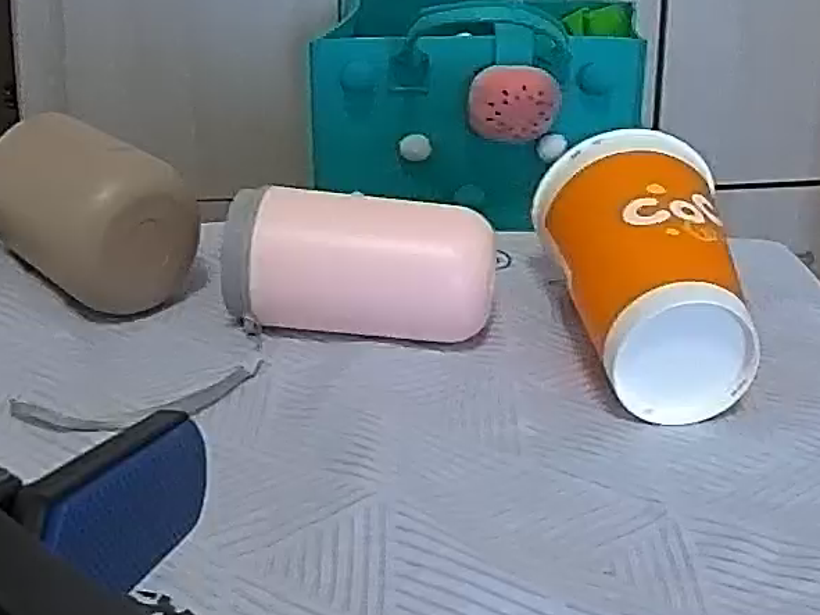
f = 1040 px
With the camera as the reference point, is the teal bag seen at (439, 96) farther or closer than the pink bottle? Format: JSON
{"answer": "farther"}
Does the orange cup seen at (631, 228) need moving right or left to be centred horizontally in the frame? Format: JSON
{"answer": "left"}
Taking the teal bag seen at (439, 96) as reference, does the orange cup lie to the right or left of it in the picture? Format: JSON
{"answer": "right"}
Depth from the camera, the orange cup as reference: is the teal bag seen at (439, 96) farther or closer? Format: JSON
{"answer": "farther"}
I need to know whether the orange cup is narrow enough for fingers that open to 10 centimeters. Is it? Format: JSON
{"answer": true}
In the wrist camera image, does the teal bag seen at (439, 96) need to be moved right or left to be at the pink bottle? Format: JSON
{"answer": "left"}
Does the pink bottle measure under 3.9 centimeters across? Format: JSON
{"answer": false}
